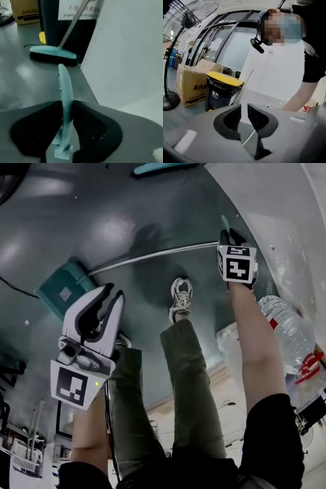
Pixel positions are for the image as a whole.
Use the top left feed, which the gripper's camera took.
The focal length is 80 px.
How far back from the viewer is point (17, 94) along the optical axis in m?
0.341

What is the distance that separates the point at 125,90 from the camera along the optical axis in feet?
0.856

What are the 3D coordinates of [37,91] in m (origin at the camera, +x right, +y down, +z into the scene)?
(-0.210, 0.057, 0.377)

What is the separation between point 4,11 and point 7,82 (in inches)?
35.84

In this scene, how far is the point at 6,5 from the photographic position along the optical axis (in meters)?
0.673

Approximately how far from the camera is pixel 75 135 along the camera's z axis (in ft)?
1.161

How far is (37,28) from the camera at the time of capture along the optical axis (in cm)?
54.6

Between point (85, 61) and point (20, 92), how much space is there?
36.4cm

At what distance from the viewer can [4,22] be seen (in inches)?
18.00

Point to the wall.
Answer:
[151,5]

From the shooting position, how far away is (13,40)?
441mm

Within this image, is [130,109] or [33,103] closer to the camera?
[130,109]

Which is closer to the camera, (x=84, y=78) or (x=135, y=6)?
(x=135, y=6)

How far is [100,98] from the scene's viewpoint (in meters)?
0.401

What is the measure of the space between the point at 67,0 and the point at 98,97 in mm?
428

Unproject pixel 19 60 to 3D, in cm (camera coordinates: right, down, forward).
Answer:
(-36.8, -10.8, 40.3)

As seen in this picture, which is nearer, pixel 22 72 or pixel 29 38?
pixel 22 72

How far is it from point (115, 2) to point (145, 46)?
5.58 inches
